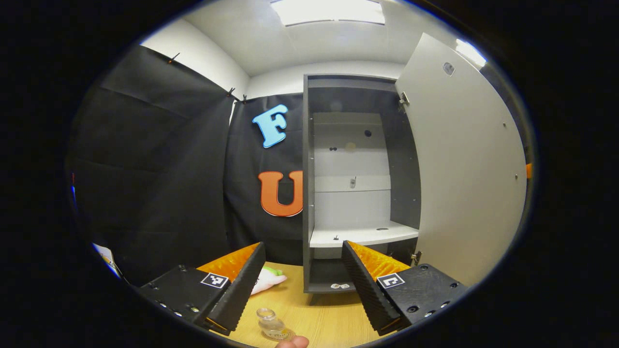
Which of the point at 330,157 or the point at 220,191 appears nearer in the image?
the point at 330,157

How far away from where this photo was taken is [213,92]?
2.484 ft

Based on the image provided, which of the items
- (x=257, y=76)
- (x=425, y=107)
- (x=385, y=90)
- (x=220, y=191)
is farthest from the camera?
(x=257, y=76)

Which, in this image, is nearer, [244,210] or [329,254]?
[329,254]

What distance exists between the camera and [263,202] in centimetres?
84.5

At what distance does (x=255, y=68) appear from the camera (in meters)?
1.453

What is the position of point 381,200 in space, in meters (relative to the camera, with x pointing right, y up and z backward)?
(0.323, -0.128, -0.621)

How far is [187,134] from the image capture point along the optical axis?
63.3cm

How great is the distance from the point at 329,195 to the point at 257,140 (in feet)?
2.036

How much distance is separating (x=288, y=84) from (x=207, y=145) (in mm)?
1186

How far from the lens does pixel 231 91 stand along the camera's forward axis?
0.903 meters

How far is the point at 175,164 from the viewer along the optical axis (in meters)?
0.576

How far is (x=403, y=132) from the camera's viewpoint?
468 millimetres

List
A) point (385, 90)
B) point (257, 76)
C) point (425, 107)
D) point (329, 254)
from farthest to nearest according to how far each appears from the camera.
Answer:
1. point (257, 76)
2. point (329, 254)
3. point (385, 90)
4. point (425, 107)

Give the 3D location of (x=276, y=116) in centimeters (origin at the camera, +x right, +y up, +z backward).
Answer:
(-21.3, 45.1, -95.6)

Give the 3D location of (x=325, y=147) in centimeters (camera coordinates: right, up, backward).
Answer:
(7.4, 14.2, -67.5)

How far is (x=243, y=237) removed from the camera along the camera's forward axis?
0.845m

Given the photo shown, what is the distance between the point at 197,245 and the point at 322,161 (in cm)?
85.1

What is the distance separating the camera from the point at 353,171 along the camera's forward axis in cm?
65.0

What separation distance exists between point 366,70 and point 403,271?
1964 mm

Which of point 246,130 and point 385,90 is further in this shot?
point 246,130

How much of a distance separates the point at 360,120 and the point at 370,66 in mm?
1372

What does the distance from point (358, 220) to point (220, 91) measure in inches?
48.70
